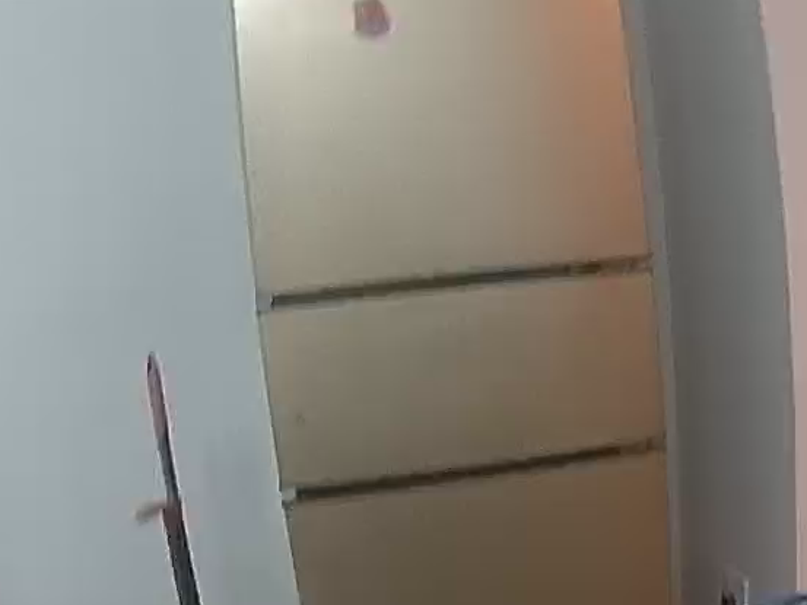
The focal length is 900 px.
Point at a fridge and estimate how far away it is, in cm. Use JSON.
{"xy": [435, 95], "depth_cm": 109.1}
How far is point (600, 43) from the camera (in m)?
1.124
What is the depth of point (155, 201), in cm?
151.3
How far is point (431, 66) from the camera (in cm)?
108.4
